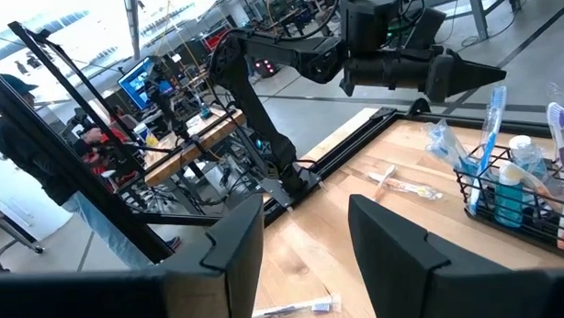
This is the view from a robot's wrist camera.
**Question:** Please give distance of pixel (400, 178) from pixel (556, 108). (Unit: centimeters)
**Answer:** Somewhere around 34.6 centimeters.

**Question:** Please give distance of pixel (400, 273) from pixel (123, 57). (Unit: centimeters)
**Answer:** Somewhere around 534.7 centimeters.

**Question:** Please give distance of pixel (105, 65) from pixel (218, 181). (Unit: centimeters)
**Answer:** Somewhere around 291.7 centimeters.

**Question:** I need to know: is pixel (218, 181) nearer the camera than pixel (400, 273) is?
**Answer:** nope

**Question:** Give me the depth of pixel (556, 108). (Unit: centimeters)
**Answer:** It's roughly 32.9 centimeters from the lens.

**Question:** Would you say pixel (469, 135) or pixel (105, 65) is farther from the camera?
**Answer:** Pixel (105, 65) is deeper.

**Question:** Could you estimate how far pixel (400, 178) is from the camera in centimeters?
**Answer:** About 65.8 centimeters.

